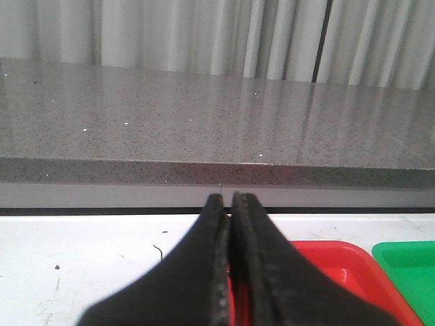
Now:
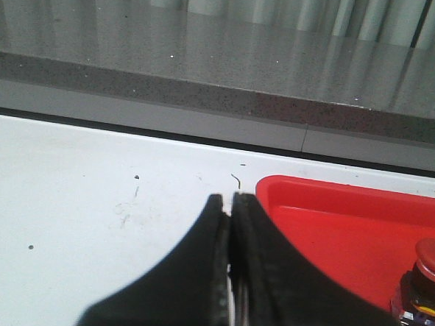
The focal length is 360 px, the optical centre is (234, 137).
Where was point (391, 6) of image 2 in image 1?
[291, 48]
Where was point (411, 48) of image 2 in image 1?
[313, 83]
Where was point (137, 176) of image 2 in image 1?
[57, 267]
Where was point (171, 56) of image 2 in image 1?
[85, 129]
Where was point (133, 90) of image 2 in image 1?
[46, 175]
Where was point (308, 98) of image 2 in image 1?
[218, 162]
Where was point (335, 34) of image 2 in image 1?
[246, 75]
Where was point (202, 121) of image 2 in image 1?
[121, 194]
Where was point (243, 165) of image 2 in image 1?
[165, 232]
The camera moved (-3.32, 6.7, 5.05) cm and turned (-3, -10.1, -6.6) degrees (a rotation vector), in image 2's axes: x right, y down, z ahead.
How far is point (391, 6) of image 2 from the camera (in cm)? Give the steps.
In image 1: (291, 48)
Lens distortion: small
Corrected for the turn = (291, 48) rotated by (3, 10.1, 6.6) degrees = (372, 34)
Disparity in y = 34 - 6 = 28 px
Pixels from centre = 34 - 137 = -103 px
Depth = (focal length × move down - pixels from centre × move ahead) / disparity = (360 × 6.7 - (-103) × 5.05) / 28 = (2412 - (-520.15)) / 28 = 2932.15 / 28 = 104.7 cm
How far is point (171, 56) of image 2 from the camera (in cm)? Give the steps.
In image 1: (85, 129)
Lens distortion: small
Corrected for the turn = (85, 129) rotated by (3, 10.1, 6.6) degrees = (157, 98)
Disparity in y = 98 - 56 = 42 px
Pixels from centre = 98 - 137 = -39 px
Depth = (focal length × move down - pixels from centre × move ahead) / disparity = (360 × 6.7 - (-39) × 5.05) / 42 = (2412 - (-196.95)) / 42 = 2608.95 / 42 = 62.1 cm
